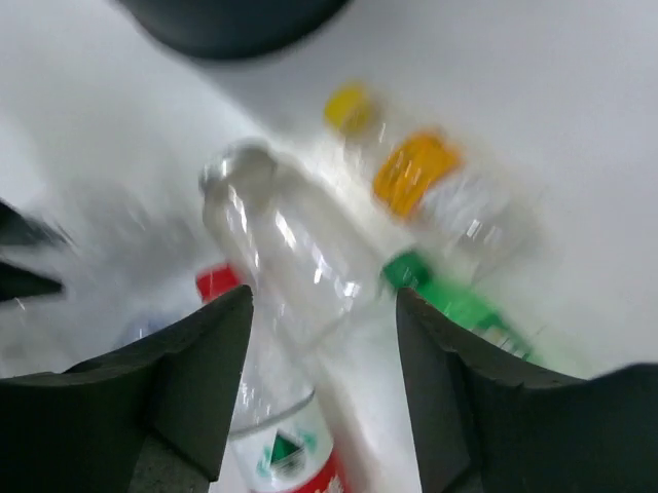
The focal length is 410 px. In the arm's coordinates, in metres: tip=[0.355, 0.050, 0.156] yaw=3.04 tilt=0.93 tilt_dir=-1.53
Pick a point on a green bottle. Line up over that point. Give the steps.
Green bottle: pixel (407, 271)
Spot straight below the gripper: (369, 278)
Gap right in the picture ≈ 0.028 m
Gap up in the picture ≈ 0.006 m
Picture right, in the arm's axes = (cos(yaw), sin(yaw)) = (cos(3.04), sin(3.04)) = (-0.995, 0.101)
Picture up, in the arm's axes = (-sin(yaw), cos(yaw)) = (-0.101, -0.995)
Move = gap right · picture right + gap up · picture up = 0.028 · (-0.995, 0.101) + 0.006 · (-0.101, -0.995) = (-0.028, -0.003) m
Target = tip + move = (0.355, 0.050) + (-0.028, -0.003) = (0.327, 0.047) m
Length of the move = √((-0.028)² + (-0.003)²) = 0.028 m
Lined up to begin with (within 0.02 m)? 0.028 ≥ 0.02, so no
